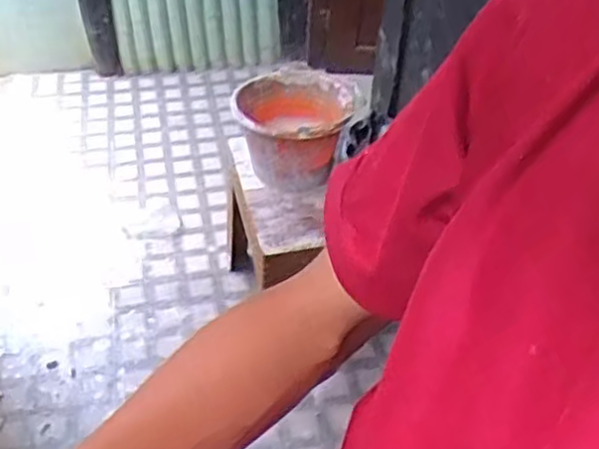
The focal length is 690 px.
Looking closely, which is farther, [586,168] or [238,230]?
[238,230]

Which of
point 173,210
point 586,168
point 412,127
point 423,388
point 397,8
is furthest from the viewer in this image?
point 173,210

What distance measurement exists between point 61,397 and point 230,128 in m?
1.107

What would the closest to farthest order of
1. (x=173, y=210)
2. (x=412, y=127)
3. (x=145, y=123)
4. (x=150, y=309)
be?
(x=412, y=127) → (x=150, y=309) → (x=173, y=210) → (x=145, y=123)

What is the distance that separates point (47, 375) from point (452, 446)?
1584 millimetres

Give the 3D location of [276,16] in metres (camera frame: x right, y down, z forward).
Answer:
(-0.079, -0.721, 2.388)

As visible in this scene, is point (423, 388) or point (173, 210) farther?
point (173, 210)

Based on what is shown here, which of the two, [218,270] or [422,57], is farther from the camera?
[218,270]

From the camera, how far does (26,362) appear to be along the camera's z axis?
5.602ft

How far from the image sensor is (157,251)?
1.976 meters

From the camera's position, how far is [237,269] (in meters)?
1.998

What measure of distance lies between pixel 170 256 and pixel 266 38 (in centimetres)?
92.6

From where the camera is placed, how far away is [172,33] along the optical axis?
2215mm

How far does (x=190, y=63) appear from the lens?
95.73 inches

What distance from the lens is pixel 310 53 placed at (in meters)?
2.463

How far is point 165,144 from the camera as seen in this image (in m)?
2.251

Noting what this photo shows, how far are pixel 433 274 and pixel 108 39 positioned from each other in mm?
2270

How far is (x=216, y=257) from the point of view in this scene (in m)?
2.006

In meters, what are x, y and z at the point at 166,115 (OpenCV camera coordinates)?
(-0.452, -0.369, 2.337)

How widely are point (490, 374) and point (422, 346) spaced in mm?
39

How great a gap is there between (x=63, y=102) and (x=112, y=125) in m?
0.211

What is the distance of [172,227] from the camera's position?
2.062 meters

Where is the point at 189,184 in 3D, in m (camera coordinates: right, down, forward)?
(-0.353, -0.129, 2.205)
